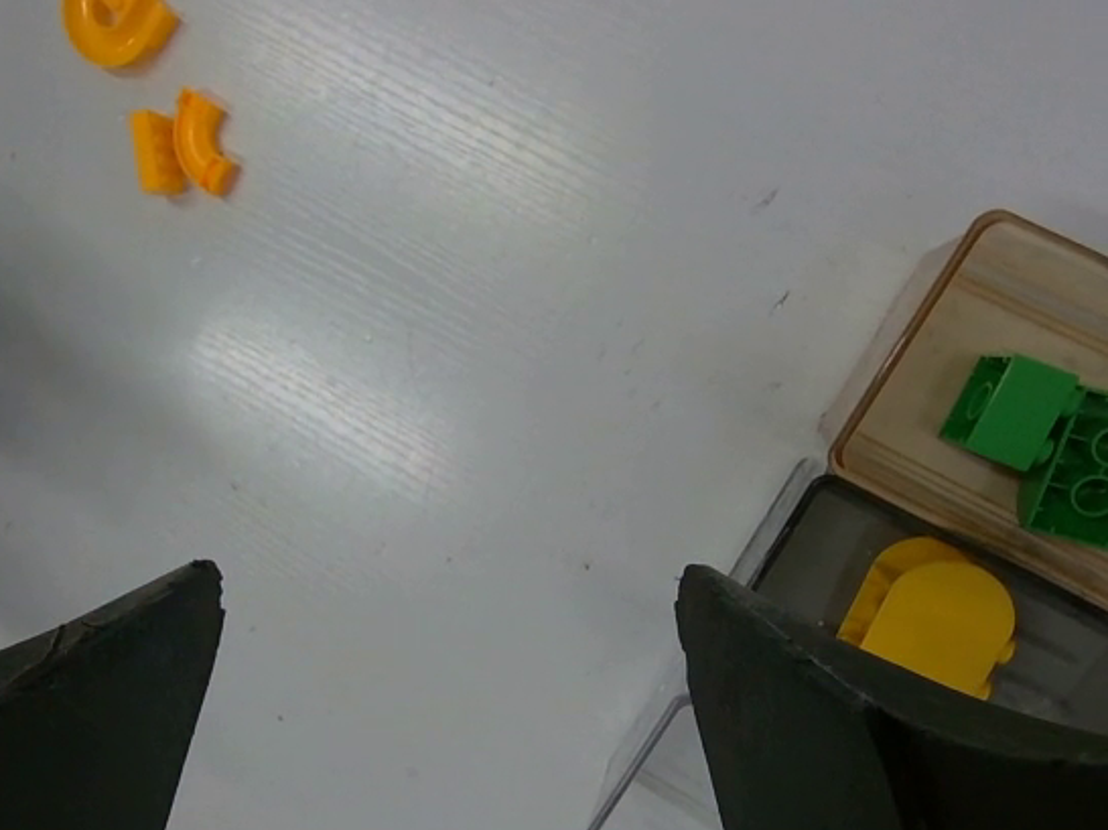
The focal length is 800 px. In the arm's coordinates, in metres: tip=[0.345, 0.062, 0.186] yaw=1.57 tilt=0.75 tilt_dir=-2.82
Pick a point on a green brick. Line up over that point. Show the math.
Green brick: pixel (1011, 404)
Where the gripper would land: (592, 457)
Offset right in the image ≈ 0.132 m
Offset up in the image ≈ 0.025 m
Image right, in the arm's axes = (cos(yaw), sin(yaw)) = (cos(1.57), sin(1.57)) = (0.001, 1.000)
Image up, in the arm's axes = (-sin(yaw), cos(yaw)) = (-1.000, 0.001)
Move = offset right · image right + offset up · image up = 0.132 · (0.001, 1.000) + 0.025 · (-1.000, 0.001) = (-0.025, 0.132) m
Goal = tip + move = (0.345, 0.062) + (-0.025, 0.132) = (0.320, 0.194) m
Distance to move = √((-0.025)² + 0.132²) = 0.134 m
Lined up before the move (within 0.02 m)? 0.134 ≥ 0.02, so no
